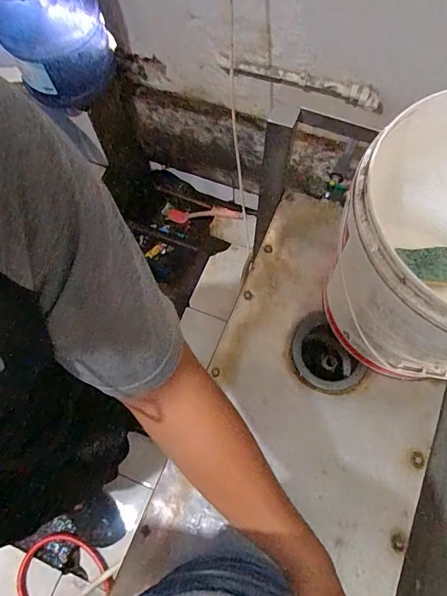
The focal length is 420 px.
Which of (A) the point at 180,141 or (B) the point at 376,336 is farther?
(A) the point at 180,141

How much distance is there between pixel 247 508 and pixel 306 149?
1016 millimetres

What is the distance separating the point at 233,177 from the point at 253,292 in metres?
0.77

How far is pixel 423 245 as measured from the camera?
73.9 centimetres

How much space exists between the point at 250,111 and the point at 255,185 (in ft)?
0.90

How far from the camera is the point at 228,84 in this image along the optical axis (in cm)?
108.8

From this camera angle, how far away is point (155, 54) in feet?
3.69

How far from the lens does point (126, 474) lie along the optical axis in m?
1.27

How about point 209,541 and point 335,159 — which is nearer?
point 209,541

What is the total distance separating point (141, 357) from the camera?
0.35 metres

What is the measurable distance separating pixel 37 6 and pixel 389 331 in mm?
1001

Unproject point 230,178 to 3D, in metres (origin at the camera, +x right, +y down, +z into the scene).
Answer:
(0.025, -0.402, 1.414)

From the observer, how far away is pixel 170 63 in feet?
3.70

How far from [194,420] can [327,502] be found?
32.8cm

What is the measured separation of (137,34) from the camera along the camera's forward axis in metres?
1.10

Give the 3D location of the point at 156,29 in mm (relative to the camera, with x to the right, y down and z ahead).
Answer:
(-168, -673, 1060)

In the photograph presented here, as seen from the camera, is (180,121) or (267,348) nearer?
(267,348)

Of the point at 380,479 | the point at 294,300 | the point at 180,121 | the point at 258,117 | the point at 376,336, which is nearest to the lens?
the point at 376,336

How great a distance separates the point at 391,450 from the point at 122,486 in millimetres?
908

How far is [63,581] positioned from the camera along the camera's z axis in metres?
1.19

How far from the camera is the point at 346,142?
1111 mm

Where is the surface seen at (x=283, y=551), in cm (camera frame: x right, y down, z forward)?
(5.8, 24.5, 39.9)

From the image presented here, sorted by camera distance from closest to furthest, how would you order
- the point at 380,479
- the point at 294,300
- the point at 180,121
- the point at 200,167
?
1. the point at 380,479
2. the point at 294,300
3. the point at 180,121
4. the point at 200,167
